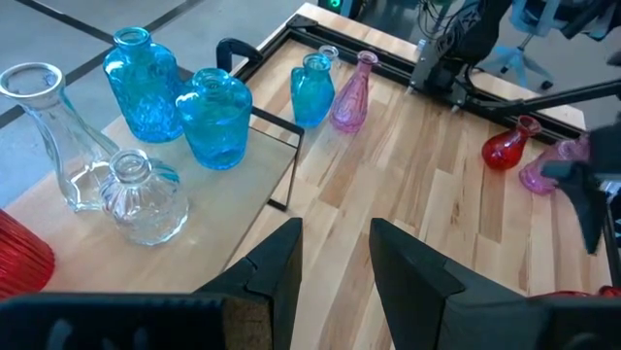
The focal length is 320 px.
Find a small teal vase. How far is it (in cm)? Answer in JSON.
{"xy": [311, 82], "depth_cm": 51.6}
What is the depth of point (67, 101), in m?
0.220
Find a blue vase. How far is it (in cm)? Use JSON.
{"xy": [141, 71], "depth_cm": 28.2}
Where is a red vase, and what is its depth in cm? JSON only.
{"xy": [503, 147], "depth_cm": 58.1}
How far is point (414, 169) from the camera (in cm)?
57.8
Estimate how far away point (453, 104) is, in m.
0.692
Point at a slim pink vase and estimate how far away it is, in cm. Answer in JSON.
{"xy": [347, 112], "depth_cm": 57.7}
